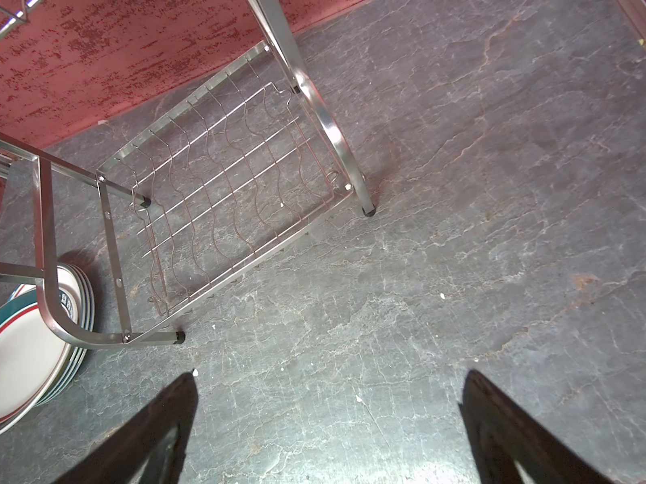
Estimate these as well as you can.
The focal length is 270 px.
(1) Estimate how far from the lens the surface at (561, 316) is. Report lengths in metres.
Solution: Roughly 0.265 m.
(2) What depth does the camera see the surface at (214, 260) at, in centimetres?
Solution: The surface at (214, 260) sits about 40.0 cm away.
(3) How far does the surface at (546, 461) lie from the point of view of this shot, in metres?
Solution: 0.061 m or so.
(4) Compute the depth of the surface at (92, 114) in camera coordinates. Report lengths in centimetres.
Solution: It's about 57.2 cm away.
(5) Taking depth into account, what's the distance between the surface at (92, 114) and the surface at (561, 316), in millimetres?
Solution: It's about 844 mm.
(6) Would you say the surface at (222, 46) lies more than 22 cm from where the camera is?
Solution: Yes
